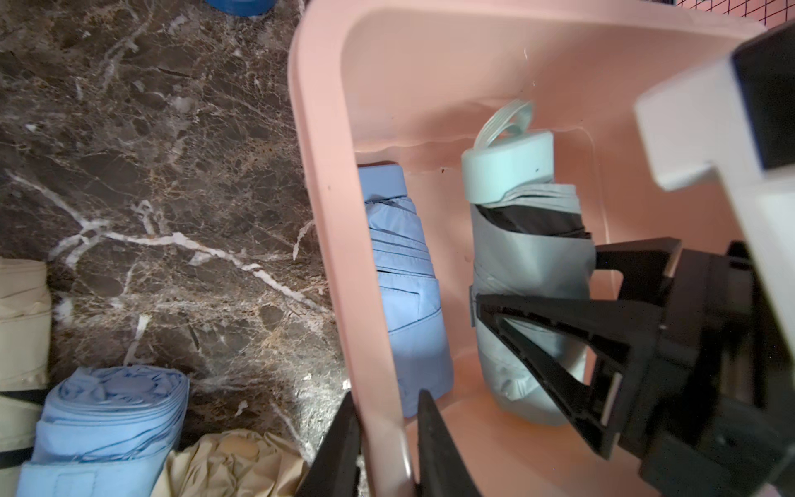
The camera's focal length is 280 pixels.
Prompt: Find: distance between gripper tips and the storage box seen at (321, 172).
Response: 7cm

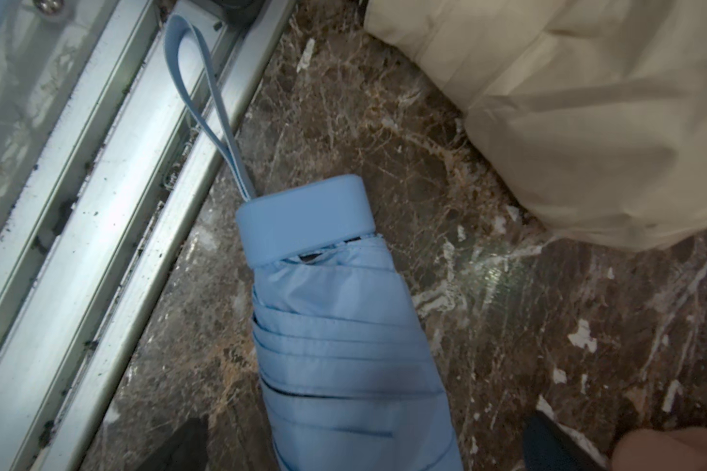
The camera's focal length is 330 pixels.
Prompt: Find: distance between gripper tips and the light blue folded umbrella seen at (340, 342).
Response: 3cm

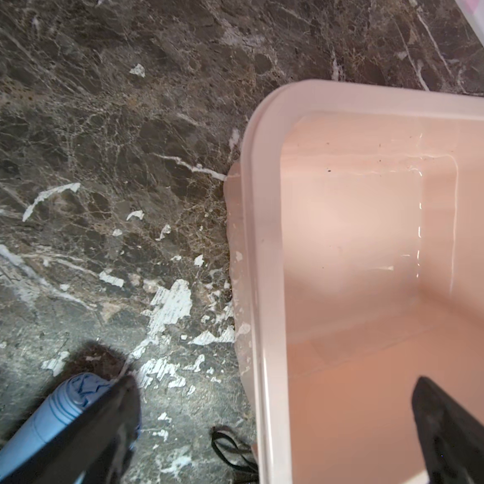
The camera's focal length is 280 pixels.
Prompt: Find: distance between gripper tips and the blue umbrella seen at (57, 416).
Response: 18cm

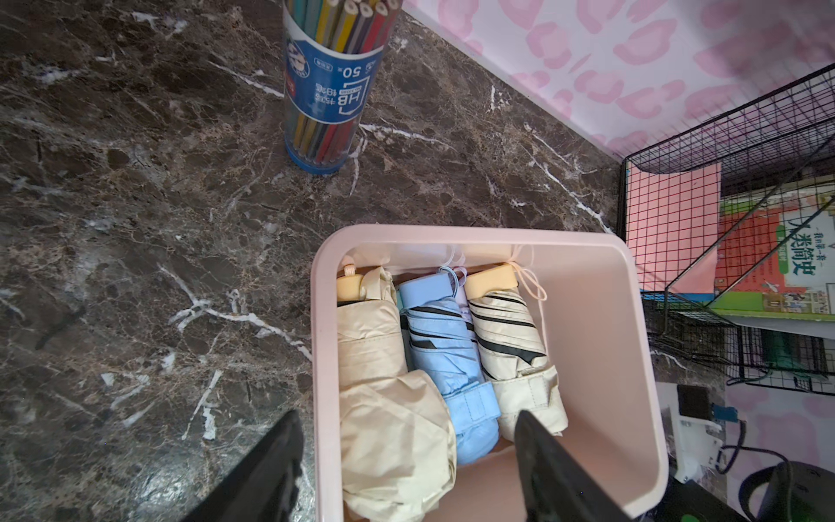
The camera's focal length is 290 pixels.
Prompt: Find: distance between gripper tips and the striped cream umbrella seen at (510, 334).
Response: 21cm

